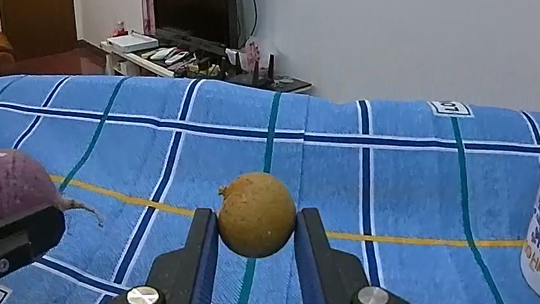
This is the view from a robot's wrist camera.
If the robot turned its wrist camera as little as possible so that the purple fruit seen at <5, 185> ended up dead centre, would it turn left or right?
left
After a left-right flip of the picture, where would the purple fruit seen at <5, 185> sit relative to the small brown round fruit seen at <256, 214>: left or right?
right
